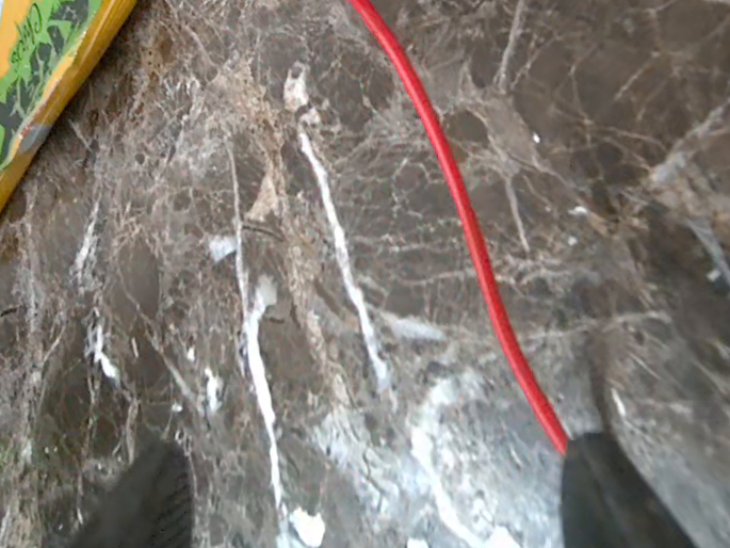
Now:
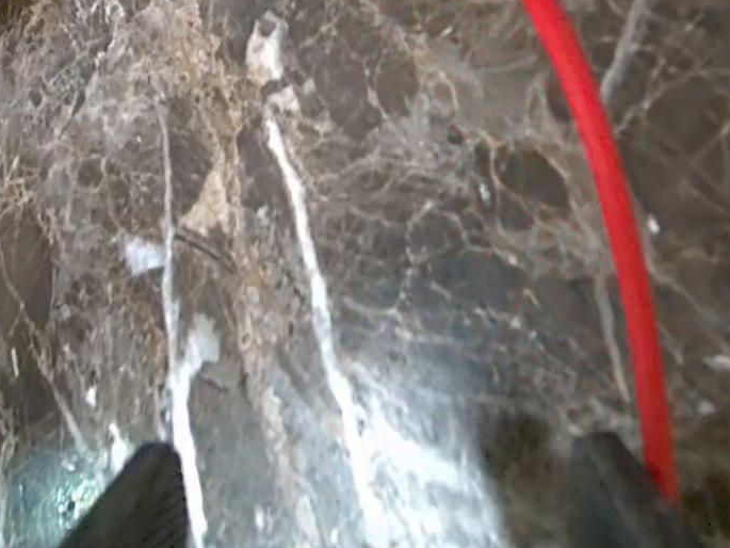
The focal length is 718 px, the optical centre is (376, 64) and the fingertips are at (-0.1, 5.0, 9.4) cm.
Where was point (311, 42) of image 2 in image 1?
[325, 74]
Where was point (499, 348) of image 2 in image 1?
[452, 240]
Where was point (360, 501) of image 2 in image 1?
[373, 365]
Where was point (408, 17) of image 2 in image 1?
[385, 44]
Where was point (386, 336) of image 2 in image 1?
[383, 253]
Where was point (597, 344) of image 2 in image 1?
[509, 221]
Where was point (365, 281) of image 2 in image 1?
[368, 222]
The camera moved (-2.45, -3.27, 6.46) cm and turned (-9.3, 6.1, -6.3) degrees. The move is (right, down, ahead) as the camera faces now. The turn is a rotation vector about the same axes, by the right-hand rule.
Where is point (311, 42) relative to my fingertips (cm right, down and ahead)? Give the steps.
Same point in image 1: (325, 74)
Lens distortion: small
Corrected for the turn = (325, 74) rotated by (9.3, -6.1, 6.3) degrees = (252, -54)
Shift in y = -54 - 42 = -96 px
Pixels from centre = -54 - 64 = -118 px
Depth = (focal length * move down - pixels from centre * move ahead) / shift = (718 * (-3.27) - (-118) * 6.46) / (-96) = (-2347.86 - (-762.28)) / (-96) = -1585.58 / (-96) = 16.5 cm
Right of the camera = (x - centre x) * depth / focal length = (311 - 376) * 16.5 / 718 = -1.5 cm
Down from the camera = (y - centre y) * depth / focal length = (42 - 64) * 16.5 / 718 = -0.5 cm
From the fingertips = (right, down, depth) - fingertips = (-1.5, -0.5, 16.5) - (-0.1, 5.0, 9.4) = (-1.4, -5.5, 7.1) cm
Between the fingers? no
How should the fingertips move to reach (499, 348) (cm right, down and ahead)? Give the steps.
Same point in image 1: (452, 240)
Lens distortion: small
Corrected for the turn = (452, 240) rotated by (9.3, -6.1, 6.3) degrees = (361, 123)
Shift in y = 123 - 348 = -225 px
Pixels from centre = 123 - 64 = 59 px
Depth = (focal length * move down - pixels from centre * move ahead) / shift = (718 * (-3.27) - 59 * 6.46) / (-225) = (-2347.86 - 381.14) / (-225) = -2729 / (-225) = 12.1 cm
Right of the camera: about 2.1 cm
Down from the camera: about 4.5 cm
From the fingertips = (right, down, depth) - fingertips = (2.1, 4.5, 12.1) - (-0.1, 5.0, 9.4) = (2.2, -0.5, 2.7) cm
Between the fingers? no
